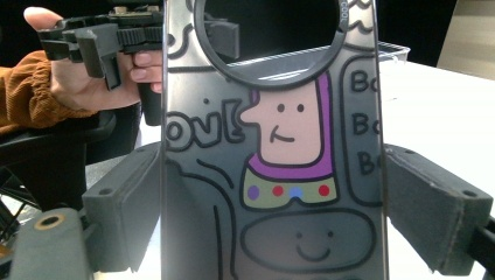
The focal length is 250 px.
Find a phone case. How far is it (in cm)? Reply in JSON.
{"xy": [273, 216], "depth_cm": 7.5}
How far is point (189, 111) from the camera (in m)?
0.078
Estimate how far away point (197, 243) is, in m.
0.076
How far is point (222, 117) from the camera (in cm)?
7.8
